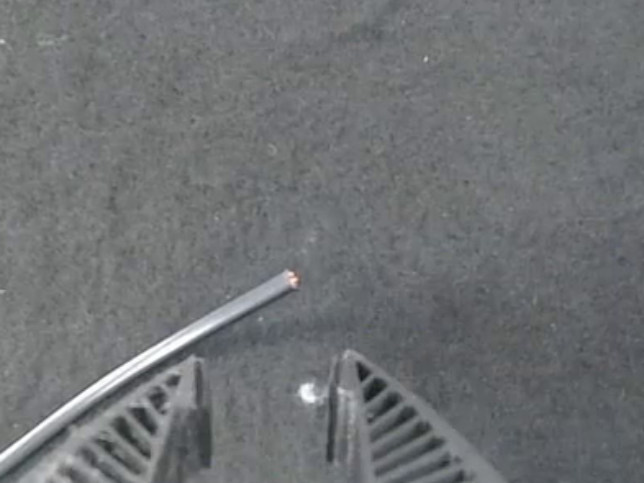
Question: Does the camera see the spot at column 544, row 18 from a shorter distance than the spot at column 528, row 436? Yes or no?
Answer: No.

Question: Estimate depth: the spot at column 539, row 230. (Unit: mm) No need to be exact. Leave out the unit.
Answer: 184

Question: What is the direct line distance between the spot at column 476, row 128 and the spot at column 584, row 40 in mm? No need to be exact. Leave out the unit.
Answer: 37

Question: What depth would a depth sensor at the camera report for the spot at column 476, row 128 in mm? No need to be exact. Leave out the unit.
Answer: 196

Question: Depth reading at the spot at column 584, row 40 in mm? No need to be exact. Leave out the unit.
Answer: 202

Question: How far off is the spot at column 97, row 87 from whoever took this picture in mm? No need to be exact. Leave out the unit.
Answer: 213

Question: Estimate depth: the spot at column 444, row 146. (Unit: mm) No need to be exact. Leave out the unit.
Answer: 195

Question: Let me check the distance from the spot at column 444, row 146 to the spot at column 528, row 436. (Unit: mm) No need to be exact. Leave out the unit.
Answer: 75

